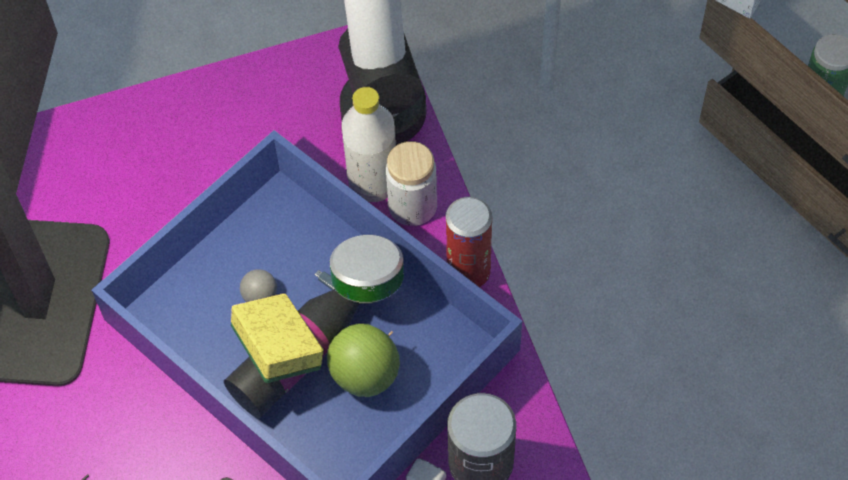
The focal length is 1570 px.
From this vantage point, how far off is the jar at 411,183 (m)?

1.9 m

Find the depth of the spot at 278,129. (in m)

2.0 m

What is the distance between the camera and the can at 469,239 (m)?

1.8 m

